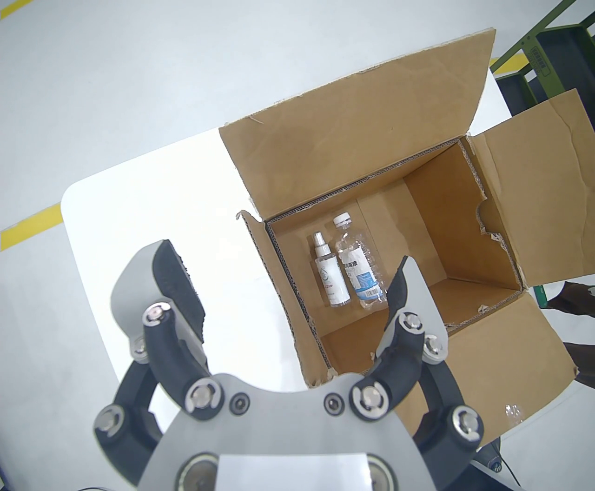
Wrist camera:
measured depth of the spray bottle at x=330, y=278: 40.6 centimeters
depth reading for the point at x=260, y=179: 23.4 centimeters
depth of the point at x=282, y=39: 108.2 centimeters
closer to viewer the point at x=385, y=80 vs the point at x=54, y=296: The point at x=385, y=80
